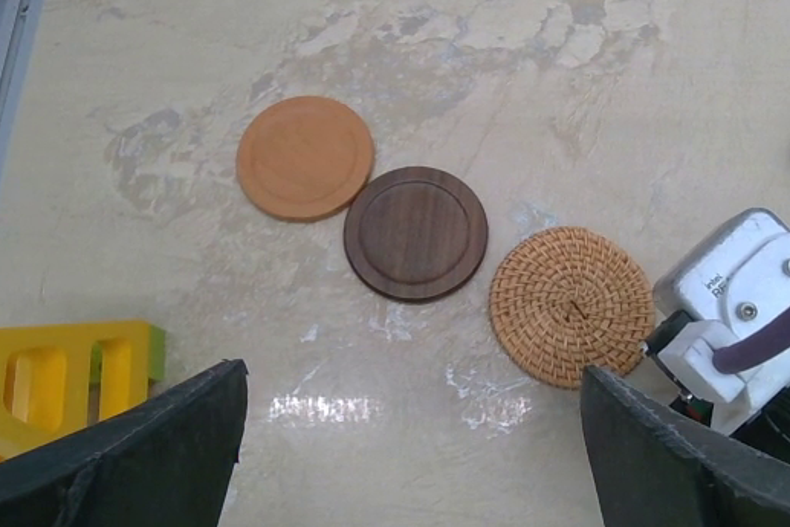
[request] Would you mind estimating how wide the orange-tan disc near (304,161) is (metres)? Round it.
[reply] 0.09 metres.
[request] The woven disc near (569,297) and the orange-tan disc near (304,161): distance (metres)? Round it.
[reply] 0.19 metres.
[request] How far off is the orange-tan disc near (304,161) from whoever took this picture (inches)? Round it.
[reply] 15 inches.
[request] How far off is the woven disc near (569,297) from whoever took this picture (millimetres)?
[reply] 357 millimetres.
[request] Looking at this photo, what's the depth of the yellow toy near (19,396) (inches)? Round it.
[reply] 10 inches.
